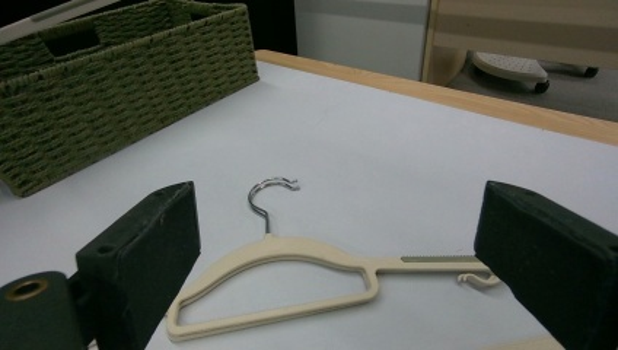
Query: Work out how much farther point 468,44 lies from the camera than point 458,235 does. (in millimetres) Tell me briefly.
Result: 1053 millimeters more distance.
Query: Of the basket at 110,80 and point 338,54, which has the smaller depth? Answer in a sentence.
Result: The closer one is the basket at 110,80.
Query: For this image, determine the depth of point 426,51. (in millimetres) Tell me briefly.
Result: Close to 1432 millimeters.
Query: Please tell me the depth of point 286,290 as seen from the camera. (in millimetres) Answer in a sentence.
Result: I'd estimate 241 millimeters.
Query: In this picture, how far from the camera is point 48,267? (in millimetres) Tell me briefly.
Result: Maybe 280 millimeters.
